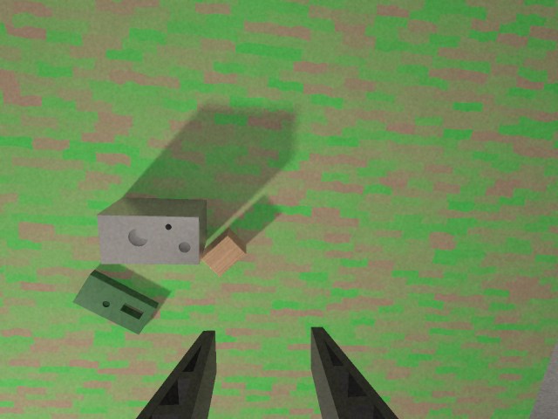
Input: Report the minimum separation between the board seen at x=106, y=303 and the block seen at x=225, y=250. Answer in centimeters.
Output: about 9.1 centimetres
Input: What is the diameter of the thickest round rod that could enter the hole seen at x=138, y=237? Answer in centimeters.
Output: about 1.8 centimetres
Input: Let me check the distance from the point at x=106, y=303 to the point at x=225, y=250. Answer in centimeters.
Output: about 16.3 centimetres
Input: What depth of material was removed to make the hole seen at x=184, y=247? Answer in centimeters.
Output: about 0.7 centimetres
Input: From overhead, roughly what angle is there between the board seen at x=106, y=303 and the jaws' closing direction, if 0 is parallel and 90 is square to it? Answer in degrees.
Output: about 35 deg
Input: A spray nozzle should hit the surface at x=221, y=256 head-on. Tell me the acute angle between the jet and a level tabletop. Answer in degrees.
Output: about 90 deg
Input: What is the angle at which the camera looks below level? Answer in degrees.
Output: about 73 deg
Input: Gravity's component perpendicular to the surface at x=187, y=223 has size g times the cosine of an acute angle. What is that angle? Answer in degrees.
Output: about 0 deg
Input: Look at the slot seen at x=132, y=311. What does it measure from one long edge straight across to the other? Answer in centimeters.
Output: about 1.2 centimetres
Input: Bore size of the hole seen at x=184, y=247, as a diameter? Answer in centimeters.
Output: about 1.1 centimetres
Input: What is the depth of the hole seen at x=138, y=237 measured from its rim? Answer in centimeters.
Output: about 0.4 centimetres
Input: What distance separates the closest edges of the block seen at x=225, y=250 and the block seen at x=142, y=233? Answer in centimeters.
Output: about 0.6 centimetres
